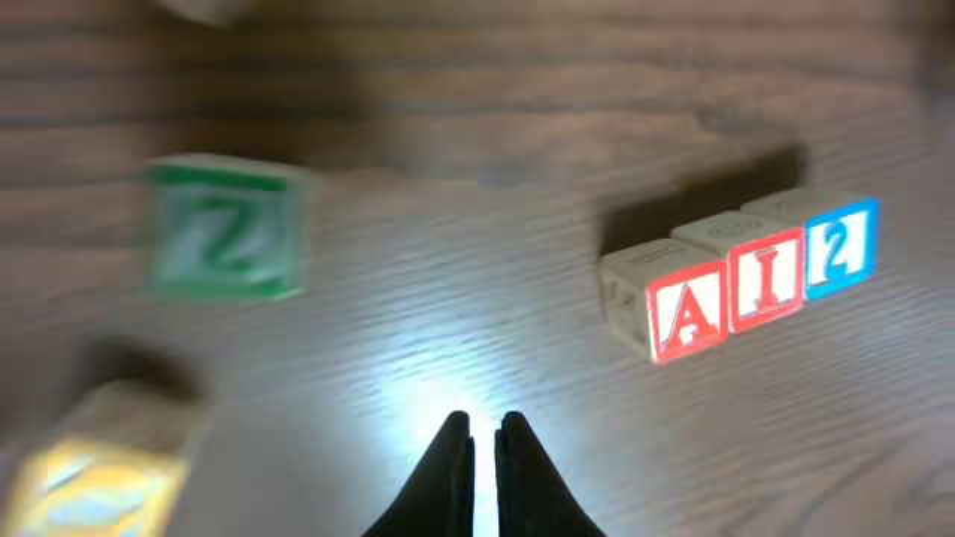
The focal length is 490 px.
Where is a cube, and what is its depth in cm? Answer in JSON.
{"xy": [661, 276], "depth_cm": 14.8}
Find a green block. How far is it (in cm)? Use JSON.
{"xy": [227, 200], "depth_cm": 10.8}
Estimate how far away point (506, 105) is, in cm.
14.9
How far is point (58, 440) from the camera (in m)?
0.115
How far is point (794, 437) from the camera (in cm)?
23.1
